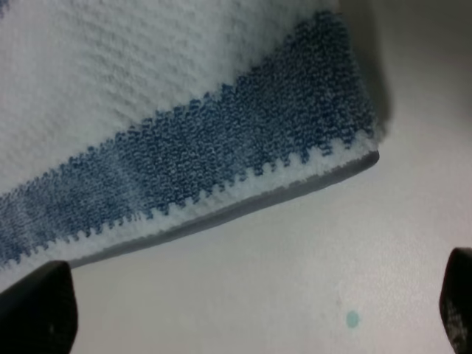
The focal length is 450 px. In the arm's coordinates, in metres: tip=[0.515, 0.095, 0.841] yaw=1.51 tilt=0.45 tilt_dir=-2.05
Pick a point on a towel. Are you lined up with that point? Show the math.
Towel: pixel (185, 125)
Spot straight below the gripper: (328, 200)
Error right in the picture ≈ -0.068 m
Error up in the picture ≈ 0.033 m
Picture right, in the arm's axes = (cos(yaw), sin(yaw)) = (cos(1.51), sin(1.51)) = (0.061, 0.998)
Picture up, in the arm's axes = (-sin(yaw), cos(yaw)) = (-0.998, 0.061)
Move = error right × picture right + error up × picture up = -0.068 × (0.061, 0.998) + 0.033 × (-0.998, 0.061) = (-0.037, -0.066) m
Goal = tip + move = (0.515, 0.095) + (-0.037, -0.066) = (0.478, 0.029) m
Length of the move = √((-0.037)² + (-0.066)²) = 0.076 m
Lined up (within 0.02 m)? 0.076 ≥ 0.02, so no
